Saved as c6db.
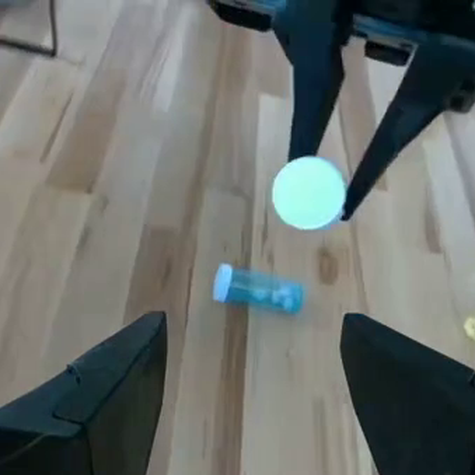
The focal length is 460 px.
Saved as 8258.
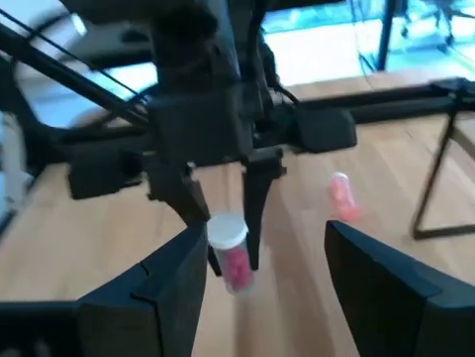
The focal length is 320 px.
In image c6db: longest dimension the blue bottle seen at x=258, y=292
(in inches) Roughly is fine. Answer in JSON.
{"answer_in": 3}
